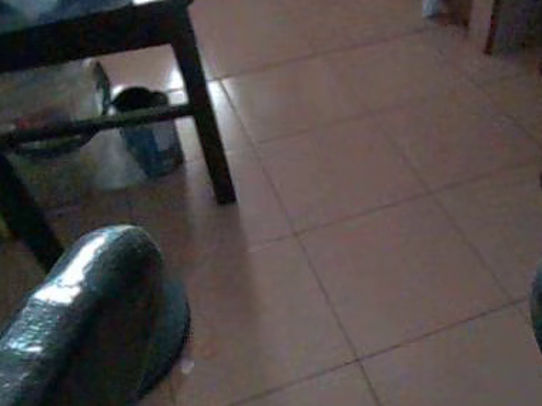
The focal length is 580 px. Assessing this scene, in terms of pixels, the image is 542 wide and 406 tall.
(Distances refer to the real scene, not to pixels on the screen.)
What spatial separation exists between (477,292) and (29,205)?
683 millimetres

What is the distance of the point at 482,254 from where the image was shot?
3.212 feet

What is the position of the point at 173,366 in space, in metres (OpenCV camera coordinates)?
(-0.150, 0.254, 0.897)

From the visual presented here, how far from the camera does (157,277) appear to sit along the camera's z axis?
0.341 ft

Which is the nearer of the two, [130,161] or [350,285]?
[350,285]

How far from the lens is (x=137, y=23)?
850mm

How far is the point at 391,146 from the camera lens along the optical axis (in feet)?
3.94

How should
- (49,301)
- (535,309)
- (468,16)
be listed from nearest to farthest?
(49,301), (535,309), (468,16)

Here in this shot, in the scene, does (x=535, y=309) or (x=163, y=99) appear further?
(x=163, y=99)

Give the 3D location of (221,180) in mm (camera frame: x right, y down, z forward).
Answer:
(-89, -41, 1085)

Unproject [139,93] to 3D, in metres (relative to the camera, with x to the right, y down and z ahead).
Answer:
(-0.255, -0.214, 1.162)

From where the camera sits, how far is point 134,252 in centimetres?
9.3

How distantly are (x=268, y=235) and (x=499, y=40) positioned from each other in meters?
0.81

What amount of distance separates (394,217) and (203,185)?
0.38 meters

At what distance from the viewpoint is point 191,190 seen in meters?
1.17

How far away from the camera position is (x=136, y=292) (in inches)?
3.56

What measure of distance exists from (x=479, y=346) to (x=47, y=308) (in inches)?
34.93

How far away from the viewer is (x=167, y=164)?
1194mm

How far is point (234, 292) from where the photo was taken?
38.51 inches

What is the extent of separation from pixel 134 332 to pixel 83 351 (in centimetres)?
2.1

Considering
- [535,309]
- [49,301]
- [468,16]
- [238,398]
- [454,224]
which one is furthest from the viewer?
[468,16]

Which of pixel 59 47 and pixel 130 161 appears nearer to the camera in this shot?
pixel 59 47

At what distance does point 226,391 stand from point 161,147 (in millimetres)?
513
